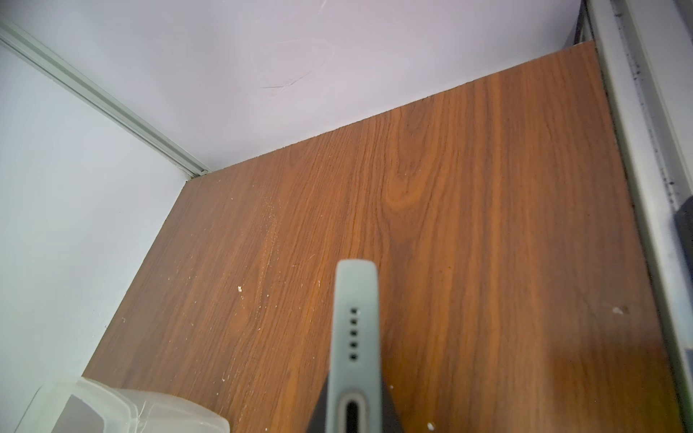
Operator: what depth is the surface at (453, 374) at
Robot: 14.9cm
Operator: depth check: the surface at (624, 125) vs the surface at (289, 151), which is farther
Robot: the surface at (289, 151)
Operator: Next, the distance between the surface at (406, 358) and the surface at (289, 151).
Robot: 31.3cm
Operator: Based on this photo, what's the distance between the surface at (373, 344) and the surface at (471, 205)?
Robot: 16.2cm
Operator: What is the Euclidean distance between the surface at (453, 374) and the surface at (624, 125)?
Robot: 18.9cm
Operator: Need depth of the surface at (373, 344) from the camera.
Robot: 6.7cm
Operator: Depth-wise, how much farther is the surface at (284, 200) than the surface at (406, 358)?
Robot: 15.6cm
